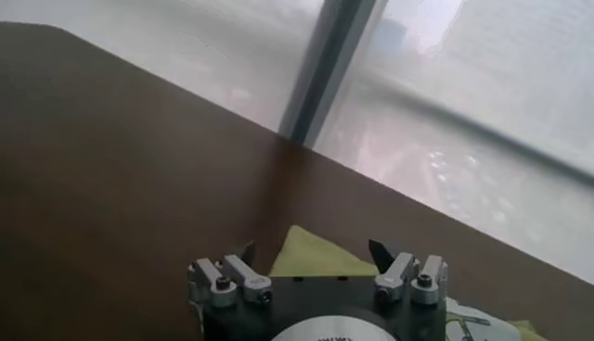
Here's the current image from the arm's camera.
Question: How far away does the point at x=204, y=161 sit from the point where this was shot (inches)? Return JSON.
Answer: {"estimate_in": 17.3}

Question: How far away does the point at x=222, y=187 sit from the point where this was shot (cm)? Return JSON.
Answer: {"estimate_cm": 40.0}

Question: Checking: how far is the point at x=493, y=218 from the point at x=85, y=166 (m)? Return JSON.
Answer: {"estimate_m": 0.826}

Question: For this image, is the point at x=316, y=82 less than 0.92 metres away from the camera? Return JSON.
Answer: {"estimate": true}

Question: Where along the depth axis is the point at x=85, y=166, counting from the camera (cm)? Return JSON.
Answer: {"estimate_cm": 34.7}

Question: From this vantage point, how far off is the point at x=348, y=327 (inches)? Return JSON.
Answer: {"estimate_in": 5.2}

